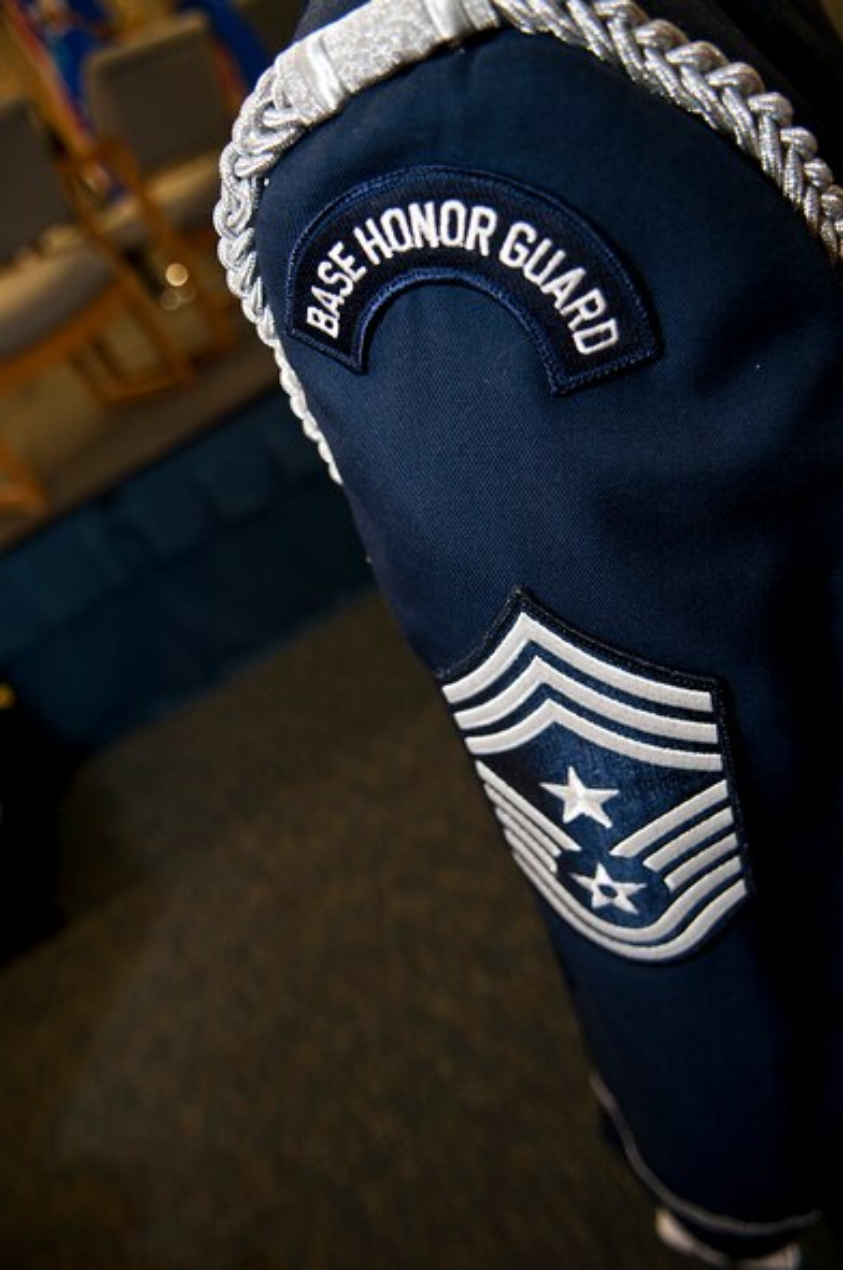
real length of the curved arc shoulder tab at (474,256), in centimeters? Reply in plain English.
Answer: around 11.8 centimetres
Could you tell me how long the wooden chair at (164,147) is in the real world, in centimeters? Reply in plain English.
Answer: 69.2 centimetres end to end.
Which is closer: the curved arc shoulder tab at (474,256), the wooden chair at (164,147)? Reply in plain English.
Answer: Closer: the curved arc shoulder tab
